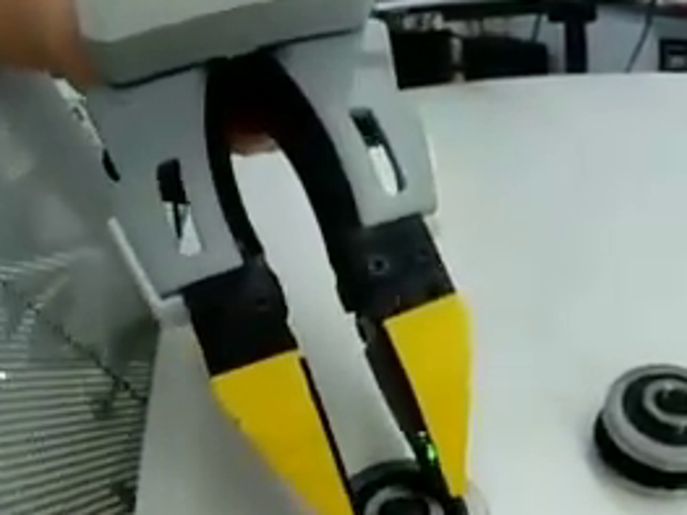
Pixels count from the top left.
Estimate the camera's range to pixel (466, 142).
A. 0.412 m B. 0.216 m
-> A
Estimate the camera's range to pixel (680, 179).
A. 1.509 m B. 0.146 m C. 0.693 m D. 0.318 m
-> D
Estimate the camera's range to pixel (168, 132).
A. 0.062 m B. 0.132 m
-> B
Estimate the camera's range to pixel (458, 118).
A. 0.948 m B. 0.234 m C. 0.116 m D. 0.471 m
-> D
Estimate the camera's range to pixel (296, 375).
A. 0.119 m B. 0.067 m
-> A
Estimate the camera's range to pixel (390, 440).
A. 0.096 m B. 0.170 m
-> B
